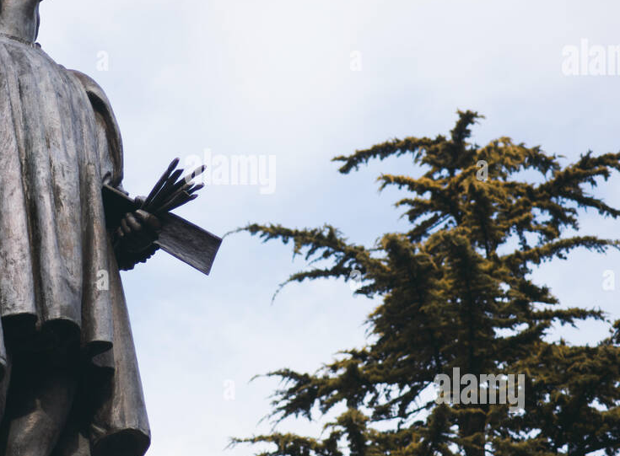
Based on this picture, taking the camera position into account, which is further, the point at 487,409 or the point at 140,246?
the point at 487,409

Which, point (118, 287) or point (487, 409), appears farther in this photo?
point (487, 409)

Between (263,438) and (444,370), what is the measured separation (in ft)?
8.79

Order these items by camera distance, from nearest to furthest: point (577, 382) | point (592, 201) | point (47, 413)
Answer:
point (47, 413) → point (577, 382) → point (592, 201)

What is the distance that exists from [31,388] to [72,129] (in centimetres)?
106

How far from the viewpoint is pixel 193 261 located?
17.9 ft

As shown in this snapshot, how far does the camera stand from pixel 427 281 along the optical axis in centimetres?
1895

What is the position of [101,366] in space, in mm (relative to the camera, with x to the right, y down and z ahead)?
(-764, 508, 5057)

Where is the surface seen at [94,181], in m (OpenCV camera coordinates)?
(-0.84, -0.18, 5.33)

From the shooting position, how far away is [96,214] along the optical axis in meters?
5.25

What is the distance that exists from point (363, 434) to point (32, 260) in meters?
13.4

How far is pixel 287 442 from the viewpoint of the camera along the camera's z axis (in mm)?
18535

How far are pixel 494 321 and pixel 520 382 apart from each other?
1413 millimetres

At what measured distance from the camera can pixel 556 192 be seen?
22.0 meters

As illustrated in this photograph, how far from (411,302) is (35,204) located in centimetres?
1445

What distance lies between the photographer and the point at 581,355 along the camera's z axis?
746 inches

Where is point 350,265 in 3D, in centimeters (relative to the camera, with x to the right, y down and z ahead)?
(60, 57, 2075)

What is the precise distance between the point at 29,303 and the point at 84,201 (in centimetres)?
64

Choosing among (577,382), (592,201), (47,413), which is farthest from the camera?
(592,201)

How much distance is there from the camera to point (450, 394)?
1851 centimetres

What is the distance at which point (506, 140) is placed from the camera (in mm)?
22658

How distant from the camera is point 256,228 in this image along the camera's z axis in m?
20.6

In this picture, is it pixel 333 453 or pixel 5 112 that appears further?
pixel 333 453
